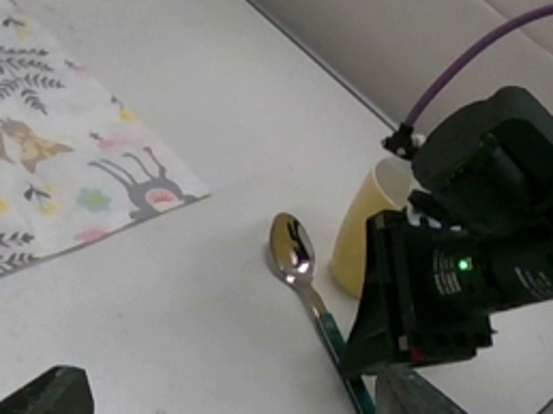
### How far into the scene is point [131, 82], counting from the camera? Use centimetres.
79.0 cm

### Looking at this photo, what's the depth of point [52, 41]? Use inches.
30.9 in

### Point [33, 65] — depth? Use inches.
29.3 in

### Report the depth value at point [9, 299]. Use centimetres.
54.7 cm

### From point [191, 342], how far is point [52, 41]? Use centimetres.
35.0 cm

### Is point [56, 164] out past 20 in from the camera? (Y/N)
Y

